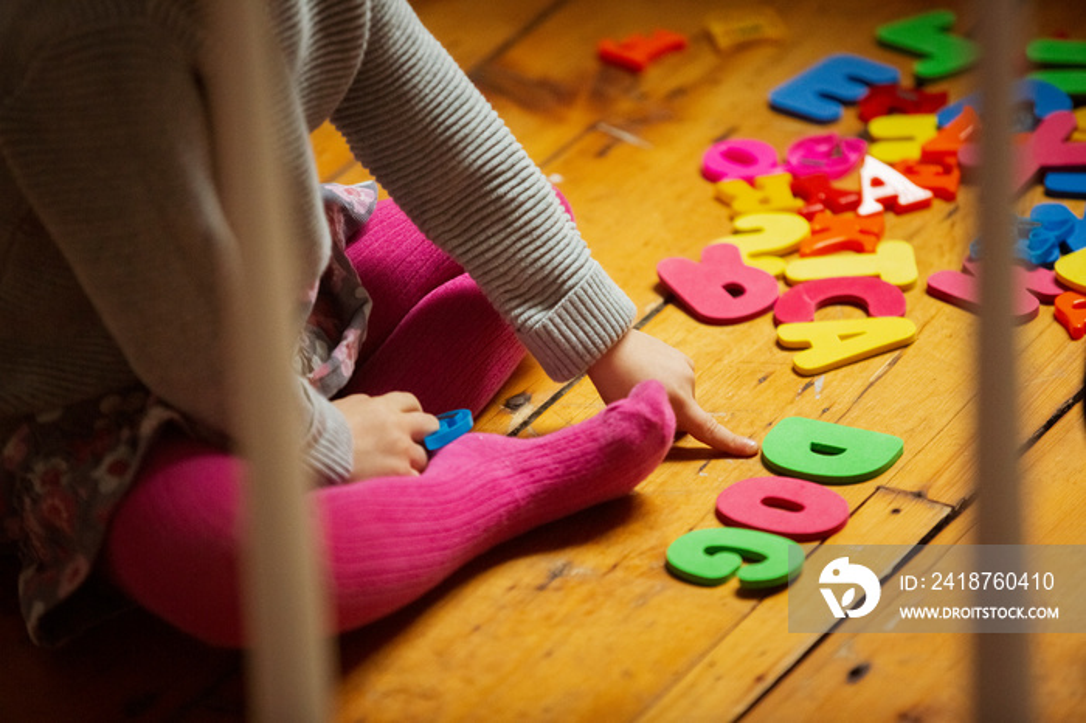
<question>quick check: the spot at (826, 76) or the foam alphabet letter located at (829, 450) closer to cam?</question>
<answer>The foam alphabet letter located at (829, 450).</answer>
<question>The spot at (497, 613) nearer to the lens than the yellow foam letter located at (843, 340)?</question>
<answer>Yep.</answer>
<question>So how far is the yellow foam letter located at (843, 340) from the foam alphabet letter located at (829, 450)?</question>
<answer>10.5 centimeters.</answer>
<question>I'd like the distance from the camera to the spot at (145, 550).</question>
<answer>90.6 centimeters.</answer>
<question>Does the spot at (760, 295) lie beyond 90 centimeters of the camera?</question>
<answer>Yep.</answer>
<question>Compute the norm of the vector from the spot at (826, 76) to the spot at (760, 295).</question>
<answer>30.7 centimeters.</answer>
